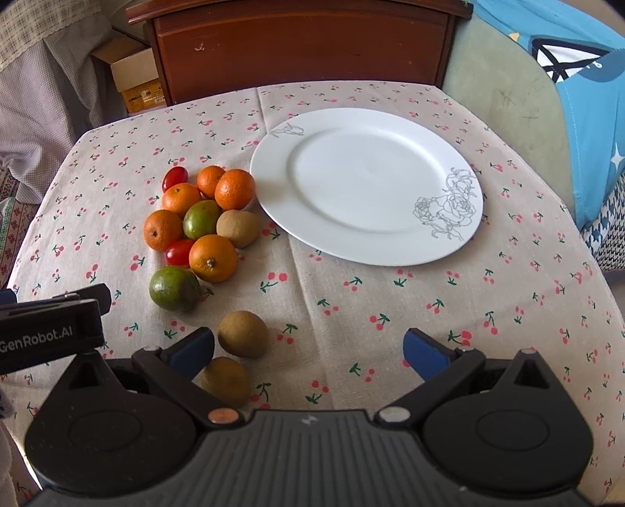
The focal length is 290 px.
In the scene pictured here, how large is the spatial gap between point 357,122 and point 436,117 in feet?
0.41

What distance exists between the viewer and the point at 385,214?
21.5 centimetres

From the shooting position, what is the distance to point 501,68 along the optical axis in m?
0.25

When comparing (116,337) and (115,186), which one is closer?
(116,337)

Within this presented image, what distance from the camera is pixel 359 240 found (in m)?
0.19

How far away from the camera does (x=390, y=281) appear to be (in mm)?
188

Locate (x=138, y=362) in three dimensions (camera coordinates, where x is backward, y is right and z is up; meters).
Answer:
(-0.076, -0.053, -0.031)

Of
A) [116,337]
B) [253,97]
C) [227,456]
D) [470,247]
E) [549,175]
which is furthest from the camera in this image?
[253,97]

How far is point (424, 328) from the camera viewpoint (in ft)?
0.55

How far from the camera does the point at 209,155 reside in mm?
265

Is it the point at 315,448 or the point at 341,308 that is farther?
the point at 341,308

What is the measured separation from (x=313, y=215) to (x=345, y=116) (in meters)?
0.15

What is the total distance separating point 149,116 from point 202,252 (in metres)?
0.29

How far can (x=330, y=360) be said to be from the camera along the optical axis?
15.7cm

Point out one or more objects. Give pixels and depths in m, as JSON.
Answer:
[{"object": "counter", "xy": [508, 296], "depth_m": 0.178}, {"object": "white plate", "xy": [367, 187], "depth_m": 0.232}]

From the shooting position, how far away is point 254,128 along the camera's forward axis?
0.29 metres

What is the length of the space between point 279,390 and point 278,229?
0.11m

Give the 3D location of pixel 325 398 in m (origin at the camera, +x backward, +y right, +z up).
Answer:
(-0.145, 0.009, -0.073)
